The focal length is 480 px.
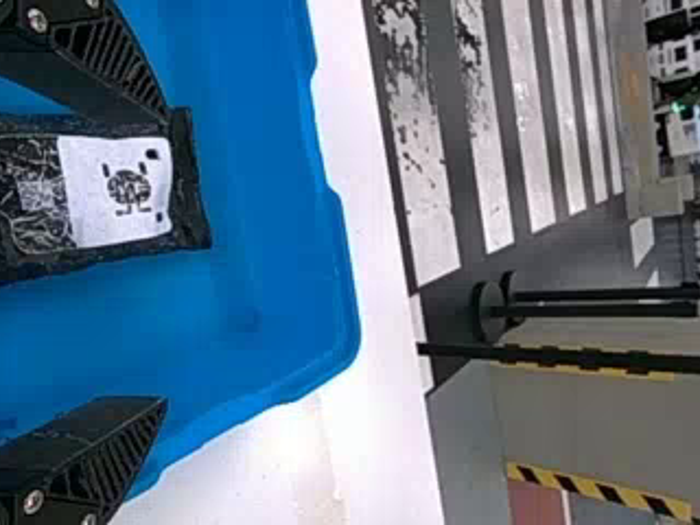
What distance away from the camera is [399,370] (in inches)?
19.61

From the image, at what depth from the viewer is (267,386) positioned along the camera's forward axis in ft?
0.915

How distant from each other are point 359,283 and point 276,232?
0.142 m

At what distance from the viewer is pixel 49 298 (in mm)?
251

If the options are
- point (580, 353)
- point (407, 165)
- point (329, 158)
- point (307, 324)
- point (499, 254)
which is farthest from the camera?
point (499, 254)

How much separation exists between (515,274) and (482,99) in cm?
100.6

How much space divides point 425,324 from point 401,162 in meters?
0.678

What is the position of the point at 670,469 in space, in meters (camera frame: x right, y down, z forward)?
(1.356, 0.876, 2.010)

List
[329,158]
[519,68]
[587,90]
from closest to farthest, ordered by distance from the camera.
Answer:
[329,158] → [519,68] → [587,90]

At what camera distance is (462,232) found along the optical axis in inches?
90.91

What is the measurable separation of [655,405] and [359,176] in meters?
2.121

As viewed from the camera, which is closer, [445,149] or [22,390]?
[22,390]

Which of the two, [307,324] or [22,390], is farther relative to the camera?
[307,324]

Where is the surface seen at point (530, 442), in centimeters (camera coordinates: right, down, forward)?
(90.3, 90.4, 237.5)

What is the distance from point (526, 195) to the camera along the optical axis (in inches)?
119.36

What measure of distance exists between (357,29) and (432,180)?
5.498 feet

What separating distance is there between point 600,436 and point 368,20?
205.7cm

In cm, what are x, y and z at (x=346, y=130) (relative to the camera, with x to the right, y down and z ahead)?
(-0.3, -12.6, 45.1)

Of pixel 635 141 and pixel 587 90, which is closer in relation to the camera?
pixel 587 90

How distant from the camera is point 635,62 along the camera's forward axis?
6.157 meters

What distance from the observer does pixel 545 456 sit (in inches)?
91.86

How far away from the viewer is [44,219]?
22.3cm

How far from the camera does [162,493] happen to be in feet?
0.959
